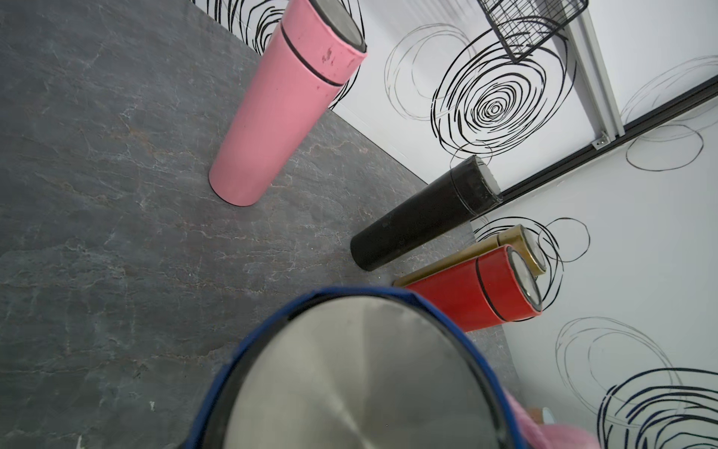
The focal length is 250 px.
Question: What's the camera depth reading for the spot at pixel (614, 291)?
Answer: 58.9 centimetres

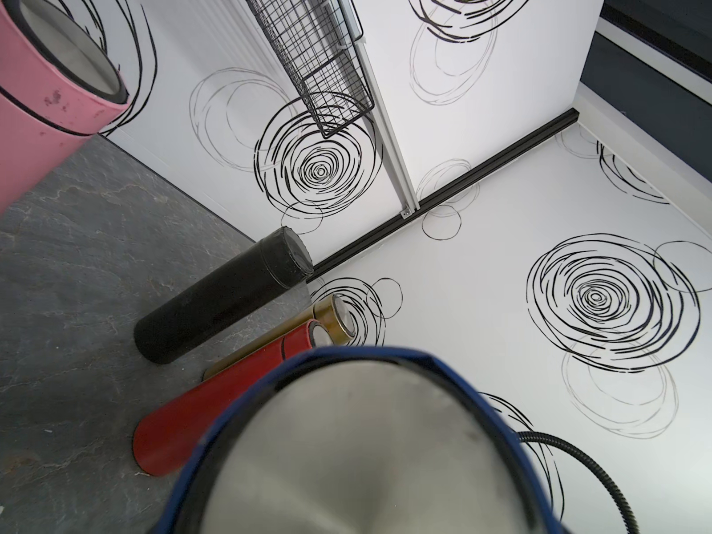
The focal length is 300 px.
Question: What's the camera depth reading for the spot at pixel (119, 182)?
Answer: 46.0 centimetres

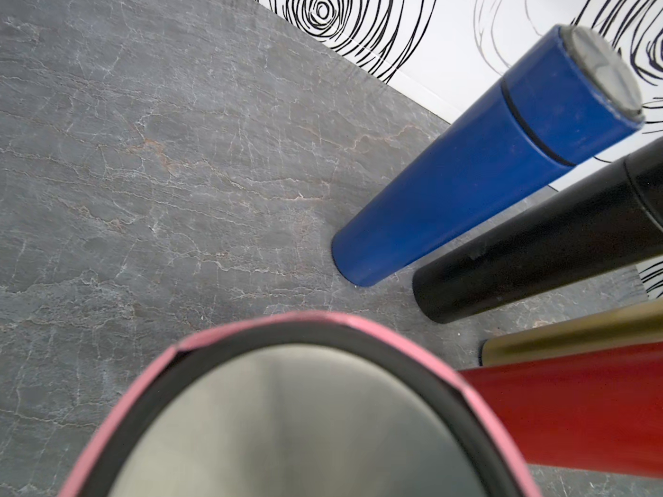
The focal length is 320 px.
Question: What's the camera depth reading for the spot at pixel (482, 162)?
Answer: 19.7 centimetres

